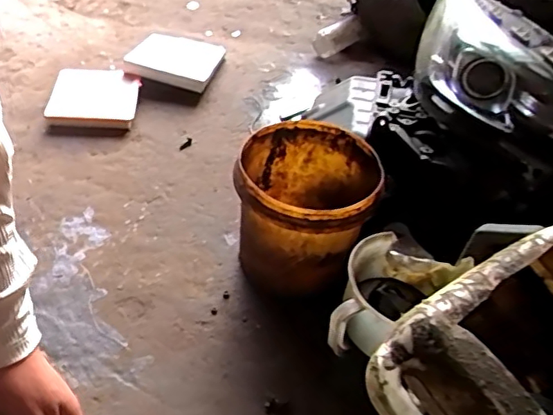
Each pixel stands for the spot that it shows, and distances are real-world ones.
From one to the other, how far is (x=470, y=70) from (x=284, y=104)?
2.219 ft

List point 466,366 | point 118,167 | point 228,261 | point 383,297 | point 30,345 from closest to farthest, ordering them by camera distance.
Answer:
1. point 30,345
2. point 466,366
3. point 383,297
4. point 228,261
5. point 118,167

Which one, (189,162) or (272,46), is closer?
(189,162)

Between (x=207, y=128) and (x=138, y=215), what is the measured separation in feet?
1.252

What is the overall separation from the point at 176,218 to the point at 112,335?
0.349 metres

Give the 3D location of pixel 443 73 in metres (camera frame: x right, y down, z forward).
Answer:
(0.342, -0.279, 1.213)

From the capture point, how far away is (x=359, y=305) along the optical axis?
844 millimetres

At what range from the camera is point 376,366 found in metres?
0.544

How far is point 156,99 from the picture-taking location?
5.260 feet

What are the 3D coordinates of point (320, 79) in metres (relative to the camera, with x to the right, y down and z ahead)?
(0.139, -0.419, 1.845)

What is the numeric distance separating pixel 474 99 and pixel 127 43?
1.155 meters

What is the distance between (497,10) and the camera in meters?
1.213

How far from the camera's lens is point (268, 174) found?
3.959ft

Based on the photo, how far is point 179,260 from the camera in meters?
1.181

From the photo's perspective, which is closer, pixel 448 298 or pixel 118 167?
pixel 448 298

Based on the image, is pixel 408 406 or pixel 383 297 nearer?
pixel 408 406

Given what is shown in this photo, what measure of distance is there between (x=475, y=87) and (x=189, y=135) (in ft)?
2.385

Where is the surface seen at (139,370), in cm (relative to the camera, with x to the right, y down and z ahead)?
(-24.5, 29.1, 97.8)

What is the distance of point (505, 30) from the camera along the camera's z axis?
1.125m

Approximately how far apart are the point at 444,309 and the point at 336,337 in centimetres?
32.1

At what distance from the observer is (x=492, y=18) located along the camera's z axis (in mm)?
1170

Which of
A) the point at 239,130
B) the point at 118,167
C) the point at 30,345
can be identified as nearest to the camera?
the point at 30,345

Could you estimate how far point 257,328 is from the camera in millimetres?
1076
